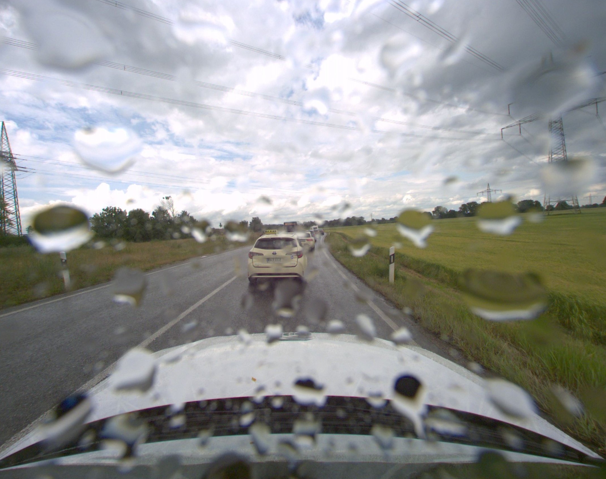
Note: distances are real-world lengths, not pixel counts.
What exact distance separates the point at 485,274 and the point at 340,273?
15.9 ft

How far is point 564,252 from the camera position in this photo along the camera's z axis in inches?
639

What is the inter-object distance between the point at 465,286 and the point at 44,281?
50.4 feet

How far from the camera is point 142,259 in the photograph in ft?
52.0

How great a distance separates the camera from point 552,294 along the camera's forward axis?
24.1ft

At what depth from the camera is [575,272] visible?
34.0 ft

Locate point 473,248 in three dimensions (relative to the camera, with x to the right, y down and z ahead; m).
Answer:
(11.85, 0.57, 20.03)

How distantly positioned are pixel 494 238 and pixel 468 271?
22520 mm

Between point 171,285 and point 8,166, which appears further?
point 8,166

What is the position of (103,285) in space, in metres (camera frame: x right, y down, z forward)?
(-6.13, 1.38, 8.01)

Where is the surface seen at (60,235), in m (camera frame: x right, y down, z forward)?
(-49.60, -0.84, 52.28)

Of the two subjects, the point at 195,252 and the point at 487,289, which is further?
the point at 195,252

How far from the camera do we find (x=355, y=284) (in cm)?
767

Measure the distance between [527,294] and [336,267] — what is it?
572 centimetres

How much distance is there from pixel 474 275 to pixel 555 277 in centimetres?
231

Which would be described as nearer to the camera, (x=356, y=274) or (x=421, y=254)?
(x=356, y=274)

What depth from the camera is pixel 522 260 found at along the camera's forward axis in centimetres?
1369

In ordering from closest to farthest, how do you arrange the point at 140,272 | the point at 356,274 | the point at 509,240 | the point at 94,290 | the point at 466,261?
the point at 94,290, the point at 356,274, the point at 140,272, the point at 466,261, the point at 509,240

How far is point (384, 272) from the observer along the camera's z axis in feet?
27.8

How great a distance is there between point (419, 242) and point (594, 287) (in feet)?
67.3

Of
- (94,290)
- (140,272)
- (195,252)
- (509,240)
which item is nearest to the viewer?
(94,290)

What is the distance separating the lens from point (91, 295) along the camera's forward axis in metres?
6.61

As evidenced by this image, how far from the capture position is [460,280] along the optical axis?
10.8 metres
